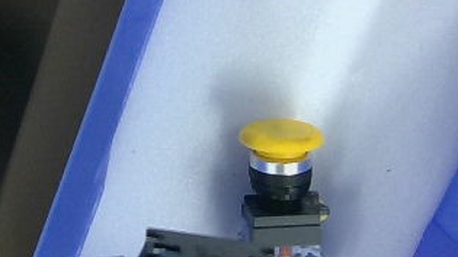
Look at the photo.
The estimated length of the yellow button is 4 cm.
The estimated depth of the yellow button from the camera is 31 cm.
